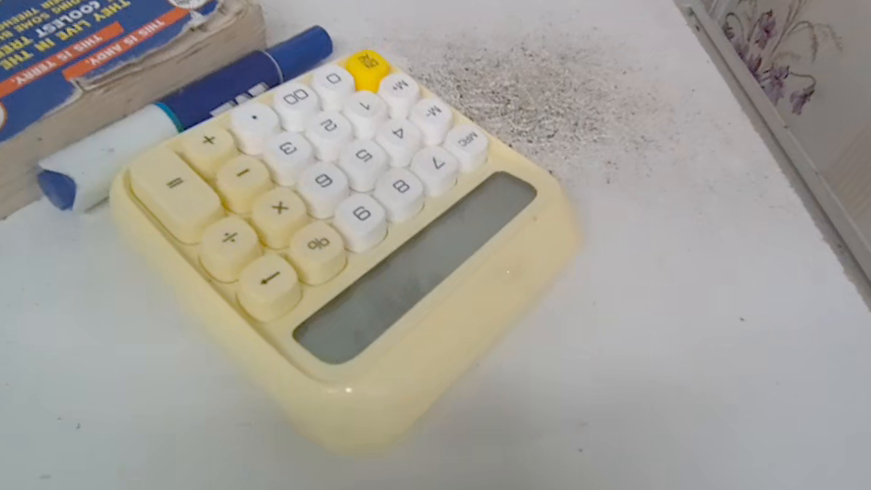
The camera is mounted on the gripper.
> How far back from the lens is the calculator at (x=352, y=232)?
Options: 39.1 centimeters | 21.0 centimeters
21.0 centimeters
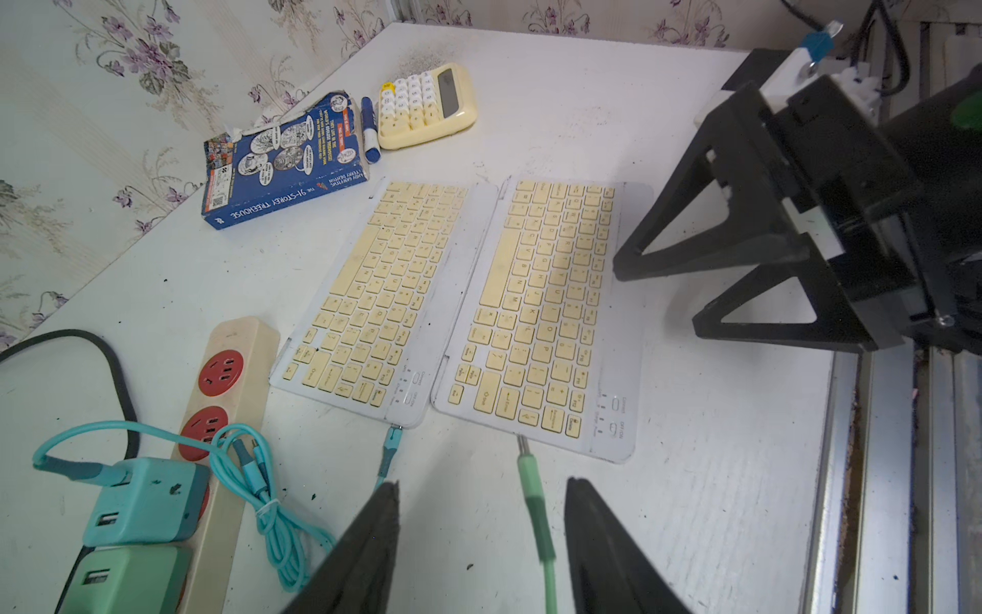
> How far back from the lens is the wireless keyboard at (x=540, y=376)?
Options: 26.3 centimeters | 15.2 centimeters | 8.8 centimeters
26.3 centimeters
